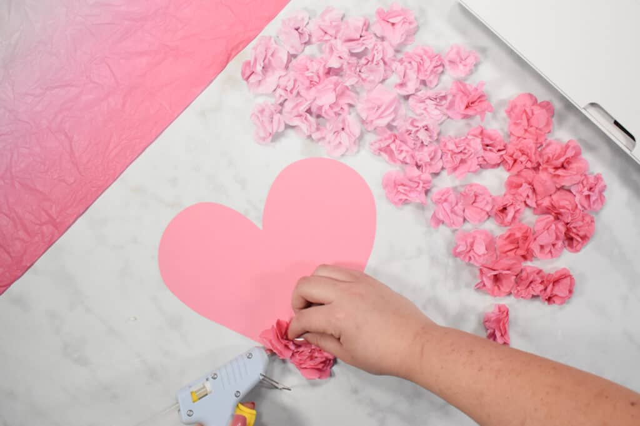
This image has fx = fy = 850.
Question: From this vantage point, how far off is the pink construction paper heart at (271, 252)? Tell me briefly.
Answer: Looks like 77 cm.

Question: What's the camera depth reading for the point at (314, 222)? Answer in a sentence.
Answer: It's roughly 77 cm from the lens.

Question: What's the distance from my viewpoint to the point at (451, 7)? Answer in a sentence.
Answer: It's 79 cm away.

